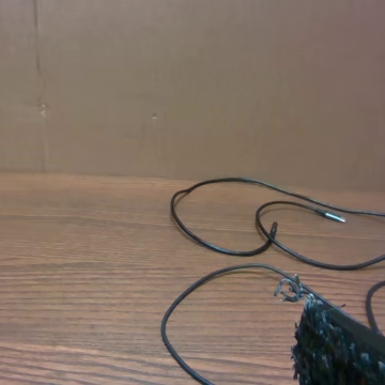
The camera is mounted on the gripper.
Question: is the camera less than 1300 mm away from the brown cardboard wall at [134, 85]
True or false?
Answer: true

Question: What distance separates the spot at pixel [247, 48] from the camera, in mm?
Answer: 561 mm

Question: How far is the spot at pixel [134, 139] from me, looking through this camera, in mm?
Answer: 598 mm

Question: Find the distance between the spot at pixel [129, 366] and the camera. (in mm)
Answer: 279 mm

